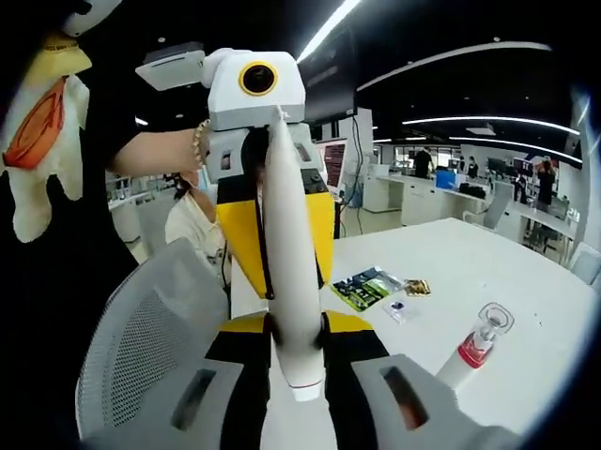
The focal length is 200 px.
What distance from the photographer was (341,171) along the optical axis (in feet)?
2.337

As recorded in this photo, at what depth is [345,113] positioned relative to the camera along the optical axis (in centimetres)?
53.7

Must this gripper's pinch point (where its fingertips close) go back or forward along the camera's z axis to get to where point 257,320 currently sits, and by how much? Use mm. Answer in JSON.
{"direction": "back", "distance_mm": 35}

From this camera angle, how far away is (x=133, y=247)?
2.539 meters

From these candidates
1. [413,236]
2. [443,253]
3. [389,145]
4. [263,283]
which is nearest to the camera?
[263,283]

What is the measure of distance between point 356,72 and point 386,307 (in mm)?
650

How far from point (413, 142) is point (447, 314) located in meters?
5.947

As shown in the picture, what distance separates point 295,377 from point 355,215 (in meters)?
3.657

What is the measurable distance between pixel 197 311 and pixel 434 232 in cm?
89.0

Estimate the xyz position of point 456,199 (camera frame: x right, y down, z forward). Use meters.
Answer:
(2.168, -0.362, 2.046)

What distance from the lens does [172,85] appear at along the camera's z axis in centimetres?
205.4

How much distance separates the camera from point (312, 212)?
0.349ft

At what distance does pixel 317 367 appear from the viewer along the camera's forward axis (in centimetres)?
8.9

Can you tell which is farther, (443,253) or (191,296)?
(443,253)

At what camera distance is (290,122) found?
14.8cm

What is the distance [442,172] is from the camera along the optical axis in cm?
218.8

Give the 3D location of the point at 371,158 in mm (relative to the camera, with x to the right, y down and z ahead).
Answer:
(1581, -1436, 3883)

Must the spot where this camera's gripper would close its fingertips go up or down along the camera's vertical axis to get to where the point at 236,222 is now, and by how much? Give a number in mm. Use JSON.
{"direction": "up", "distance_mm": 57}

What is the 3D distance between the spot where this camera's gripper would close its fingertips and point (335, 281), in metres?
0.351

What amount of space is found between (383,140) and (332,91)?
537.2 cm

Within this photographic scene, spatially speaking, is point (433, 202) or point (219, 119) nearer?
point (219, 119)

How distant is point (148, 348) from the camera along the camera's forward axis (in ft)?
0.529

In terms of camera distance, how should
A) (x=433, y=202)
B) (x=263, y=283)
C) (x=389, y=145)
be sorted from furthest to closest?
1. (x=389, y=145)
2. (x=433, y=202)
3. (x=263, y=283)

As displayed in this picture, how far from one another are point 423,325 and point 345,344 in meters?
0.332

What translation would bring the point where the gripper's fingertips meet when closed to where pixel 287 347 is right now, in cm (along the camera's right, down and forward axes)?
(-1.6, 0.6, -4.2)

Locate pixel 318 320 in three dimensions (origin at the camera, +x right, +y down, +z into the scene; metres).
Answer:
(0.010, 0.046, 0.088)

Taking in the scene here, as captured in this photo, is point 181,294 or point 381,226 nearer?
point 181,294
